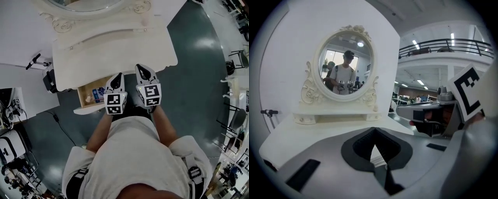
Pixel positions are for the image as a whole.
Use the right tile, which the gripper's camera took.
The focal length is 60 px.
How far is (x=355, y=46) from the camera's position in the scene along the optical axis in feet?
1.32

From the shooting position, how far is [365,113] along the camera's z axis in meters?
0.45

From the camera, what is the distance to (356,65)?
46.8 centimetres

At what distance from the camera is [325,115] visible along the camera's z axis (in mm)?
391

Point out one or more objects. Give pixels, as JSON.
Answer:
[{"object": "oval mirror", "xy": [344, 62]}]

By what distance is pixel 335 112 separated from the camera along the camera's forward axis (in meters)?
0.34

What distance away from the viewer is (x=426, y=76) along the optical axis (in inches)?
119.80

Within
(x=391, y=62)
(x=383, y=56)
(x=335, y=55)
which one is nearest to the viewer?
(x=335, y=55)

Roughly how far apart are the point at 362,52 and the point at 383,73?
29.7cm

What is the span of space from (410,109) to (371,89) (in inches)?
18.94

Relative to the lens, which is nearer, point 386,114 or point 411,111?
point 411,111

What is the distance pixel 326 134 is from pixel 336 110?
6.60 inches

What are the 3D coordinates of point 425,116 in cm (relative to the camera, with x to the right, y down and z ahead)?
(9.3, 3.3, 8.4)

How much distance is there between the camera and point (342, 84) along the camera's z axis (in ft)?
1.47

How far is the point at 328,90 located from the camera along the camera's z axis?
1.232 feet

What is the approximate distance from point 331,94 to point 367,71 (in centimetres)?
37.0

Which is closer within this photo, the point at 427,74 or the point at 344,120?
the point at 344,120

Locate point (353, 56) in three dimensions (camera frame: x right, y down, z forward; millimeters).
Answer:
(-184, -368, 431)
